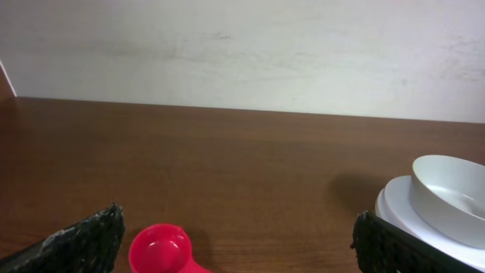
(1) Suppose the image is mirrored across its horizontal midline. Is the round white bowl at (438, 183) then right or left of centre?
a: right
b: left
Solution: a
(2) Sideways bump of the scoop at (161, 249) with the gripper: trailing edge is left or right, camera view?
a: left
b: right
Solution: b
